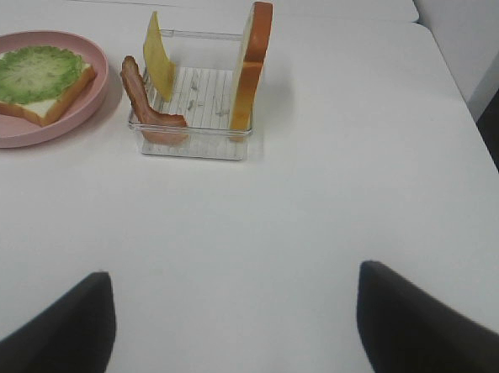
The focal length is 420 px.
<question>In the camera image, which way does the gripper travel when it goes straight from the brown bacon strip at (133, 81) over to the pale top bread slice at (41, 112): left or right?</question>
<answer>left</answer>
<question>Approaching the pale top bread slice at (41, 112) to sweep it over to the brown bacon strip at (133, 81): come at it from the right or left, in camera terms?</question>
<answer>left</answer>
